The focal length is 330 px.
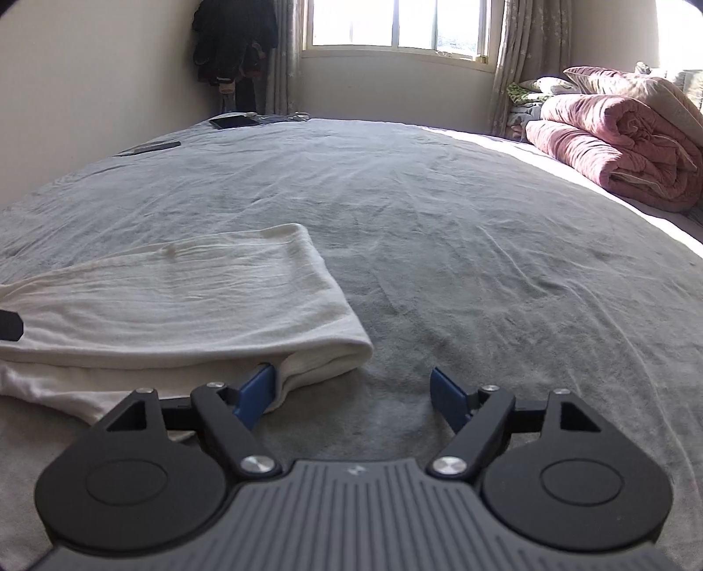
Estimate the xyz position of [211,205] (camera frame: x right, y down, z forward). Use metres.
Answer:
(-0.164, -0.101, 0.345)

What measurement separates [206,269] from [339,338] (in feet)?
0.397

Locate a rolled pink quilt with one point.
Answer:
(615, 145)

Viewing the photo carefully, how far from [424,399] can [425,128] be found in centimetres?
121.3

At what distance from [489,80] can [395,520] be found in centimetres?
250.0

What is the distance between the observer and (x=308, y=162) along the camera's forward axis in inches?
20.58

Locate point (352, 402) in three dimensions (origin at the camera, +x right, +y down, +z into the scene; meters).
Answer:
(-0.001, 0.050, 0.144)

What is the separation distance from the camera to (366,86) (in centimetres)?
200.5

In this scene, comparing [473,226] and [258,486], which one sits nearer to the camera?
[258,486]

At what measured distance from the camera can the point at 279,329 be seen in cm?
17.1

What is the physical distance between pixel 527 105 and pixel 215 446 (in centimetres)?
208.6

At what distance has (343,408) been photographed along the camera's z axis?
14.1 cm

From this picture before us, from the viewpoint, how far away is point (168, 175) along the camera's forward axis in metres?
0.485

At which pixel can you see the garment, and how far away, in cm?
(184, 299), 19.0 cm

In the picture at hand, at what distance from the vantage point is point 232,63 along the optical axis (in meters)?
1.643

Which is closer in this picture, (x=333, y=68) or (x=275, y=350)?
(x=275, y=350)

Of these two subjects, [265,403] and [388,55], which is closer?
[265,403]

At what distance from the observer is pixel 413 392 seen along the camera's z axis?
15.0cm

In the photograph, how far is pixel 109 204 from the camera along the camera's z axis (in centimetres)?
37.5
